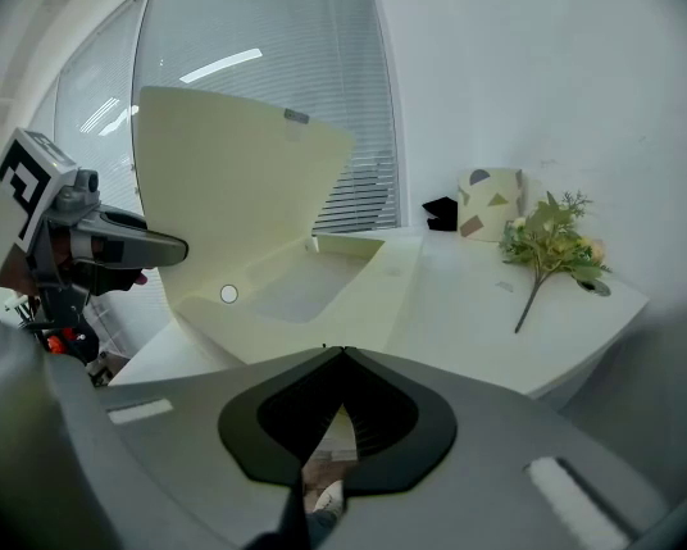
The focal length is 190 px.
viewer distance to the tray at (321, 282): 13.1 inches
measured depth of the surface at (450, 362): 6.6 inches
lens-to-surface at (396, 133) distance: 20.1 inches
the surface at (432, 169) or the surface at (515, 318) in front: The surface at (515, 318)
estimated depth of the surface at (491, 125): 15.8 inches
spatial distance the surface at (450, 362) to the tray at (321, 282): 9.1 inches
